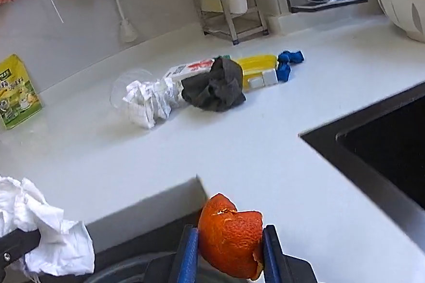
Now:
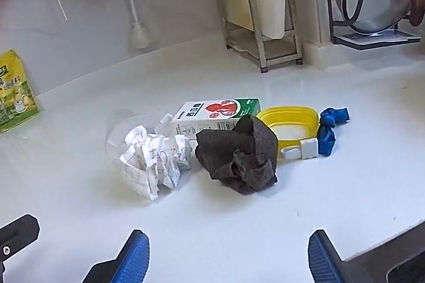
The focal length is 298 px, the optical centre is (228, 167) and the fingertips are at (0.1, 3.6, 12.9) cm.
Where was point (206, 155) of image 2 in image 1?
[190, 92]
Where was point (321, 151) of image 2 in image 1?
[279, 77]
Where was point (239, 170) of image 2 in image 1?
[214, 89]
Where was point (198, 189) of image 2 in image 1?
[185, 116]
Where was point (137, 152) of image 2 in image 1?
[136, 93]
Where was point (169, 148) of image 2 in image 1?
[161, 89]
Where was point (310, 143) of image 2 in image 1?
[270, 72]
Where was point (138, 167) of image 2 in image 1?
[138, 103]
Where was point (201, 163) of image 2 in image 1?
[187, 100]
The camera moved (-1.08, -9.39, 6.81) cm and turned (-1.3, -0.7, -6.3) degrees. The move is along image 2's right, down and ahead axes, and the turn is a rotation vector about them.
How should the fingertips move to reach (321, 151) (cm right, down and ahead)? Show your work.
Match in image 1: (279, 77)
Lens distortion: small
With the camera's turn undone = (279, 77) rotated by (1.3, 0.7, 6.3) degrees = (293, 76)
Shift in y = 76 - 151 = -75 px
Pixels from centre = 76 - 167 = -91 px
Depth = (focal length * move down - pixels from centre * move ahead) / shift = (298 * (-9.39) - (-91) * 6.81) / (-75) = (-2798.22 - (-619.71)) / (-75) = -2178.51 / (-75) = 29.0 cm
Right of the camera ~ 9.4 cm
Down from the camera ~ -1.7 cm
From the fingertips = (right, down, depth) - fingertips = (9.4, -1.7, 29.0) - (0.1, 3.6, 12.9) = (9.3, -5.3, 16.1) cm
If I closed now, would that point be between the fingertips? no
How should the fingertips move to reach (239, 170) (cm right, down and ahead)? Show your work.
Match in image 1: (214, 89)
Lens distortion: small
With the camera's turn undone = (214, 89) rotated by (1.3, 0.7, 6.3) degrees = (227, 81)
Shift in y = 81 - 170 = -89 px
Pixels from centre = 81 - 167 = -86 px
Depth = (focal length * move down - pixels from centre * move ahead) / shift = (298 * (-9.39) - (-86) * 6.81) / (-89) = (-2798.22 - (-585.66)) / (-89) = -2212.56 / (-89) = 24.9 cm
Right of the camera = (x - centre x) * depth / focal length = (239 - 228) * 24.9 / 298 = 0.9 cm
Down from the camera = (y - centre y) * depth / focal length = (170 - 167) * 24.9 / 298 = 0.3 cm
From the fingertips = (right, down, depth) - fingertips = (0.9, 0.3, 24.9) - (0.1, 3.6, 12.9) = (0.8, -3.3, 12.0) cm
If I closed now, would that point be between the fingertips? no
